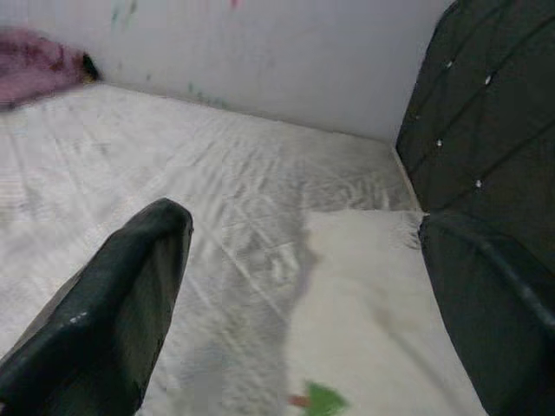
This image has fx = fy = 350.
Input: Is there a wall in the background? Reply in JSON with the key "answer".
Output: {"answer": "yes"}
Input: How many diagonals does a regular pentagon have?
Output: A regular pentagon has five diagonals.
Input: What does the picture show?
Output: Two dark gripper fingers reach over a bed-like surface with a pale quilted cover and a white cloth-like item, beside a dark padded panel and a pale wall.
Input: Please tell me the depth of the spot at pixel 248,131 as seen from the camera.
Output: 1.288m
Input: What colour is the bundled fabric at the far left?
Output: Purplish pink
